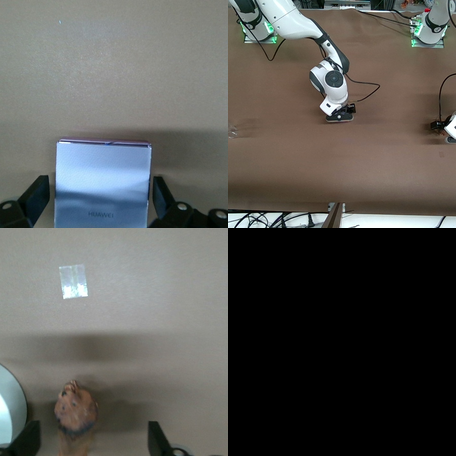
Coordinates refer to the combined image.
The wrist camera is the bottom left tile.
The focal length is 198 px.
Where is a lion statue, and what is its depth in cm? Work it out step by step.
Pixel: (75, 414)
Edges: (58, 426), (94, 426)
Apparent size = 94 − 58 = 36 px
Real size ≈ 2.6 cm
Distance = focal length × real size / apparent size = 198 × 2.6 / 36 = 14.3 cm
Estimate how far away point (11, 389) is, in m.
0.18
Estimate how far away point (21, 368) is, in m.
0.20
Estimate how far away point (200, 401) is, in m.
0.22
